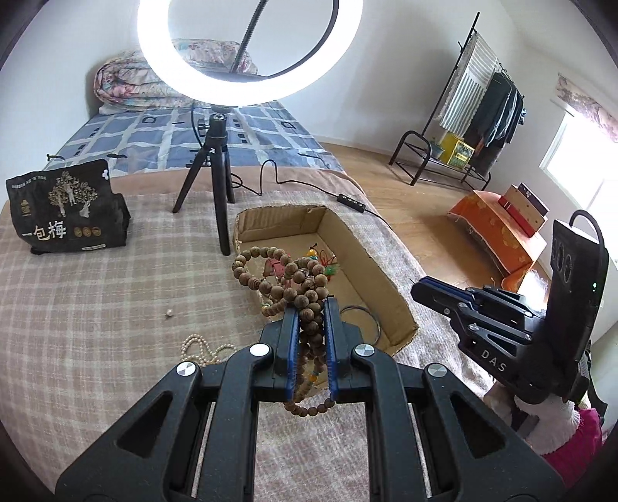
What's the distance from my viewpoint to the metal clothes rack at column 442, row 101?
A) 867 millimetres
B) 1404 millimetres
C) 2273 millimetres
B
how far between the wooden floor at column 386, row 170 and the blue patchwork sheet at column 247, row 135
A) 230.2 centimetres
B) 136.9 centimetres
B
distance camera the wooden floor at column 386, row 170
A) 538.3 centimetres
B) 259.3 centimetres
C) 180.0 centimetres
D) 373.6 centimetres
C
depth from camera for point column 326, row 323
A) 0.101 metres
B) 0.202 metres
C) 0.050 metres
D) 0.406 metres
A
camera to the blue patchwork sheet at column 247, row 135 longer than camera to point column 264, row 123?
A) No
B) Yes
A
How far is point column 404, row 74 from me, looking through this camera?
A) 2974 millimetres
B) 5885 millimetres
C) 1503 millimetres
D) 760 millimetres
C
